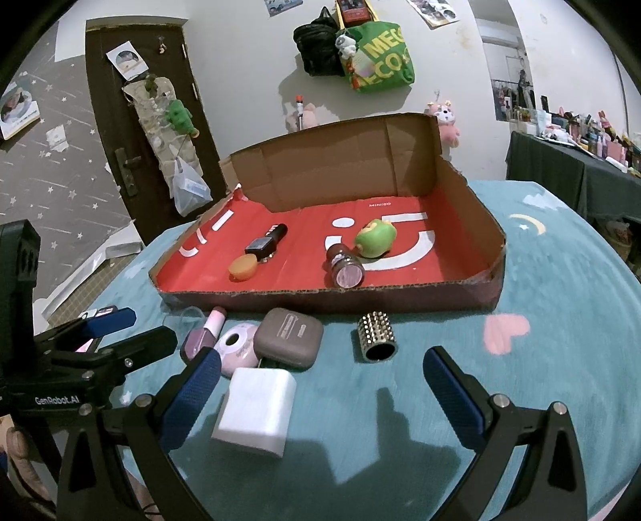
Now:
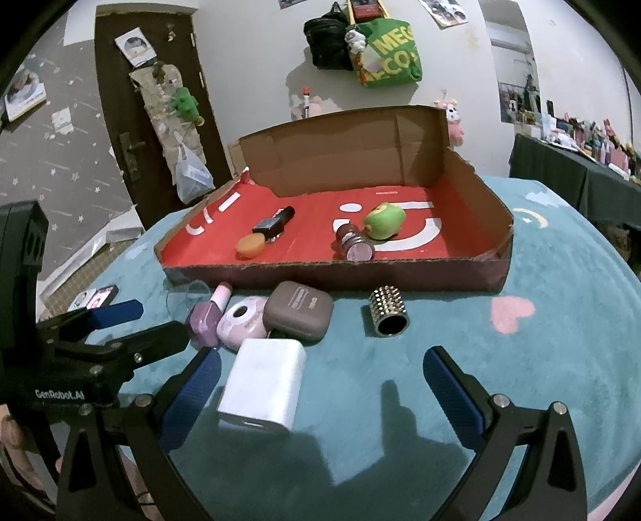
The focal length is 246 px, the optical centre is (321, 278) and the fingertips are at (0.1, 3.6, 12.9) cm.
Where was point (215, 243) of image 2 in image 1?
[209, 266]
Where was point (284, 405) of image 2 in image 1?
[275, 433]
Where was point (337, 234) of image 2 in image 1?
[328, 254]
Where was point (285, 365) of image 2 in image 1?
[276, 394]
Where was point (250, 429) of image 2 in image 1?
[244, 455]
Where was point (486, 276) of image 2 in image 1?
[479, 296]
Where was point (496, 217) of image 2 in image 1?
[489, 234]
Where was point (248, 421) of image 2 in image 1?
[242, 448]
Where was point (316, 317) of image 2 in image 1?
[305, 346]
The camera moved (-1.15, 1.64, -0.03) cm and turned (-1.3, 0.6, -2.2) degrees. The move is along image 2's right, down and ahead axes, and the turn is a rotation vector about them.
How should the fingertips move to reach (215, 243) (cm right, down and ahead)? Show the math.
Same point in image 1: (209, 266)
Lens distortion: small
Corrected for the turn = (209, 266) rotated by (1.3, -0.6, 2.2) degrees = (206, 256)
Parallax in y = 256 − 243 = 13 px
Pixels from centre = 256 − 278 = -22 px
Depth = (focal length × move down − pixels from centre × move ahead) / parallax = (246 × 1.64 − (-22) × (-0.03)) / 13 = (403.44 − 0.66) / 13 = 402.78 / 13 = 31.0 cm
Right of the camera ≈ -14.3 cm
Down from the camera ≈ -4.7 cm
From the fingertips = (right, down, depth) − fingertips = (-14.3, -4.7, 31.0) − (0.1, 3.6, 12.9) = (-14.4, -8.3, 18.1) cm
Would the fingertips close on that exact spot? no
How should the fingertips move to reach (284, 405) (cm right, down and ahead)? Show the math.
Same point in image 1: (275, 433)
Lens distortion: too large to triangulate
Depth by eye ≈ 12.3 cm
Right of the camera ≈ -2.0 cm
Down from the camera ≈ 7.1 cm
From the fingertips = (right, down, depth) − fingertips = (-2.0, 7.1, 12.3) − (0.1, 3.6, 12.9) = (-2.1, 3.5, -0.6) cm
Would the fingertips close on that exact spot? no
